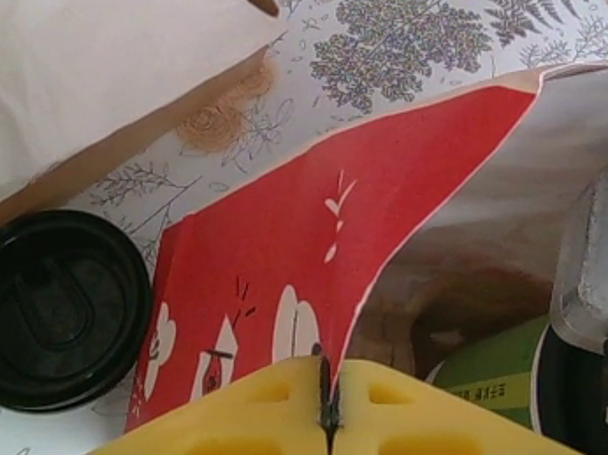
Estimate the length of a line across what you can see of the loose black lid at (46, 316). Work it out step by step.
True span ≈ 9.0 cm
Opposite edges: (46, 211), (46, 411)
Span in the image = 411 - 211 = 200 px
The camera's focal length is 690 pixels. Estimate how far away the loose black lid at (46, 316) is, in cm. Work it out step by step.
Depth = focal length × true span / span in the image = 690 × 9.0 / 200 = 31.1 cm
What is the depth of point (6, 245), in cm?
31.7
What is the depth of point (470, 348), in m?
0.289
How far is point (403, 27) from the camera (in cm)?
48.2
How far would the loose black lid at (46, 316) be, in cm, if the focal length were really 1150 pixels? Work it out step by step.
Depth = focal length × true span / span in the image = 1150 × 9.0 / 200 = 51.8 cm
